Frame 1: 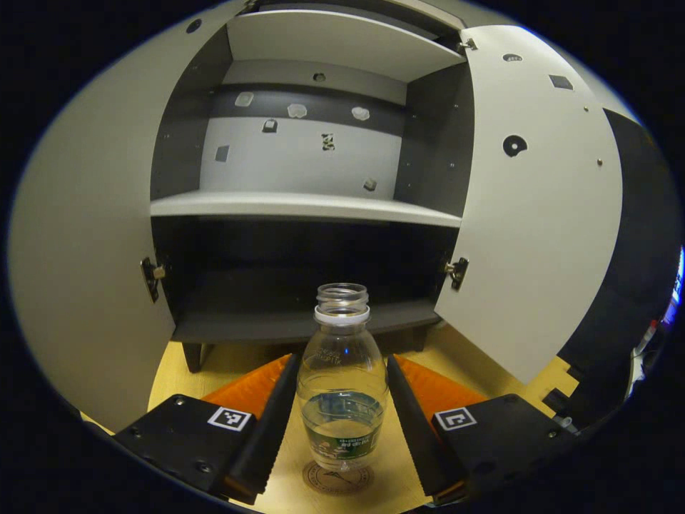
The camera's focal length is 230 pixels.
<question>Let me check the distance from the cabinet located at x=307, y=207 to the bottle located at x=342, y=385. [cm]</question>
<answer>20.3 cm</answer>
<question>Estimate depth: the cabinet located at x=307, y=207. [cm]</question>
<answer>24.7 cm</answer>
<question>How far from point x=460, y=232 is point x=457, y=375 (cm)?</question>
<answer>31.4 cm</answer>
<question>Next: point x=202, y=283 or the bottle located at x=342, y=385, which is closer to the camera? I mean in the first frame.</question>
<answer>the bottle located at x=342, y=385</answer>
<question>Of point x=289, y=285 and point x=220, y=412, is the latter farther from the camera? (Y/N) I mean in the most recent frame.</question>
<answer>N</answer>
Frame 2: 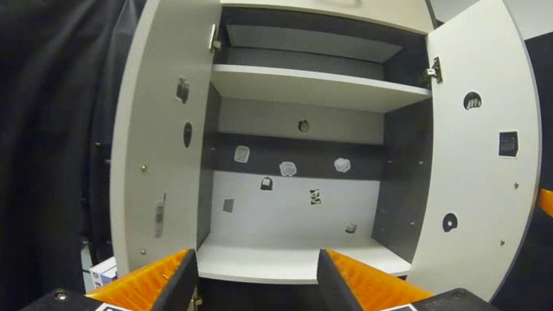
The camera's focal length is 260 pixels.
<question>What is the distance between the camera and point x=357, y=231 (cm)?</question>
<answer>70.2 cm</answer>
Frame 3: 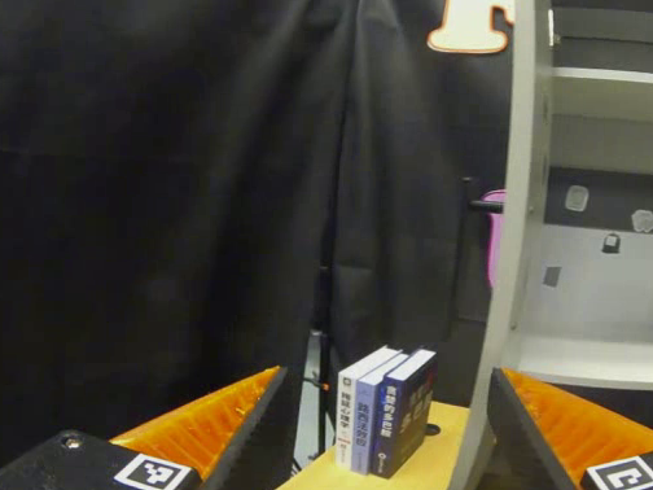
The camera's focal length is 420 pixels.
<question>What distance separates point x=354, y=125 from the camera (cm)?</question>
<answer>80.8 cm</answer>
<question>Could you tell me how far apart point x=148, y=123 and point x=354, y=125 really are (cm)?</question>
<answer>44.5 cm</answer>
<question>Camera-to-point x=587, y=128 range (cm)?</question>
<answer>60.9 cm</answer>
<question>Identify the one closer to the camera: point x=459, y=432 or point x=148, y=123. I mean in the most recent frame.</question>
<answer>point x=148, y=123</answer>
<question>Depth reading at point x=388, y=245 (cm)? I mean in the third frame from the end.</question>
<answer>55.1 cm</answer>
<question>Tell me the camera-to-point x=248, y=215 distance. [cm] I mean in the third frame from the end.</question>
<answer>45.7 cm</answer>
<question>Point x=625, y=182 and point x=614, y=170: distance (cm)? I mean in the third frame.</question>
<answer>3.1 cm</answer>
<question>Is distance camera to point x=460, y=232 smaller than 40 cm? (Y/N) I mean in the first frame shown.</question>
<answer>Y</answer>
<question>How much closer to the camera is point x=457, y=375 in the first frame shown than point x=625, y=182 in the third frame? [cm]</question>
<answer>23.2 cm</answer>
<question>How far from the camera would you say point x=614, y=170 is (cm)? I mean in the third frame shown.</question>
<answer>59.4 cm</answer>
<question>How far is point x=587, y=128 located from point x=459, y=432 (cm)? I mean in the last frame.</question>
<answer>77.5 cm</answer>
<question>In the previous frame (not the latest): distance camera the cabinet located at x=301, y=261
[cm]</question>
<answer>54.0 cm</answer>
